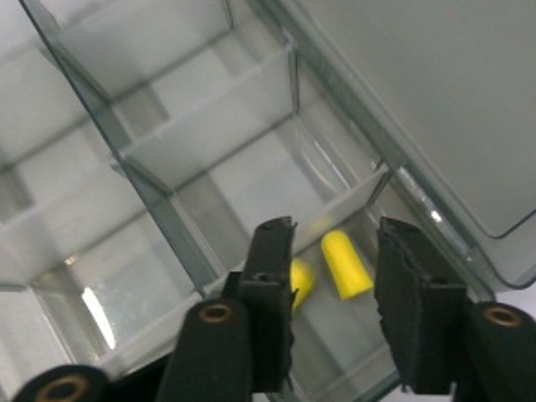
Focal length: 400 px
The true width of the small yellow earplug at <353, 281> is 1 centimeter.
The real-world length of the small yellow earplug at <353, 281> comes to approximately 2 centimeters.
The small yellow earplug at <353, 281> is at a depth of 14 centimeters.
